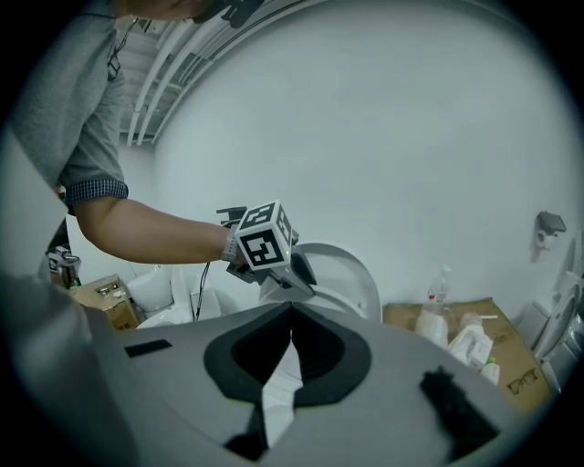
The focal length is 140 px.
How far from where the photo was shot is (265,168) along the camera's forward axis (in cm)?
64.7

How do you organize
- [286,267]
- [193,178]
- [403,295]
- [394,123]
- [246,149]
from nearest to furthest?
1. [286,267]
2. [394,123]
3. [403,295]
4. [246,149]
5. [193,178]

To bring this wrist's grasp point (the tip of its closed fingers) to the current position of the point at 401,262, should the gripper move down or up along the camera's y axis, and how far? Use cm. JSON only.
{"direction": "down", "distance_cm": 6.6}

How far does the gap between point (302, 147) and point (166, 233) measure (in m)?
0.580

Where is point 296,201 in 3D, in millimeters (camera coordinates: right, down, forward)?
(4, -138, 608)

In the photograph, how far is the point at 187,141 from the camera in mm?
949

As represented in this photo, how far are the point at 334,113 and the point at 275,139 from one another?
0.973 feet

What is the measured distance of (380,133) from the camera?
407 mm

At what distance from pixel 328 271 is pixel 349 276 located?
5.5cm

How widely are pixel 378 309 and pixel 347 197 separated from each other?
39.9cm

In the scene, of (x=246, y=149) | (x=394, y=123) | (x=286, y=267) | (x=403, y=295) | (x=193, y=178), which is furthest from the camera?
(x=193, y=178)

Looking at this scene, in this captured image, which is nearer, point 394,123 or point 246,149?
point 394,123

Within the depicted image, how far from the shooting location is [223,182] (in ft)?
2.627

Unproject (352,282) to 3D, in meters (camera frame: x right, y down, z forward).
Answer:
(0.149, 0.131, 0.331)

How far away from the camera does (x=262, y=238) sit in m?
0.181

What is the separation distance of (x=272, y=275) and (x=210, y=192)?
0.936m

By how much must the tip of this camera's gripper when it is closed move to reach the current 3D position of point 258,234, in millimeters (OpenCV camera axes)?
(-42, -49, 73)

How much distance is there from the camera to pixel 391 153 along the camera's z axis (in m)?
0.408

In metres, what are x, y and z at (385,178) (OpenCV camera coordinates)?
(0.333, -0.199, 0.438)

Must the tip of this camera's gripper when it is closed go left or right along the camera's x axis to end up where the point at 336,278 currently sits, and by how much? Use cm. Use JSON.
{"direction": "right", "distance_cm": 11.6}

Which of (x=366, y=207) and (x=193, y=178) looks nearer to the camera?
(x=366, y=207)

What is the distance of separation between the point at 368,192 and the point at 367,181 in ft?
0.138

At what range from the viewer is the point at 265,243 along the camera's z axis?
0.183 m

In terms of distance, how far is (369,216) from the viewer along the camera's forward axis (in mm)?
488

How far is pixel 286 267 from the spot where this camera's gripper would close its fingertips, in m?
0.127

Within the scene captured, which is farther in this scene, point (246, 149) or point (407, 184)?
point (246, 149)

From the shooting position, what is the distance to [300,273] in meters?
0.292
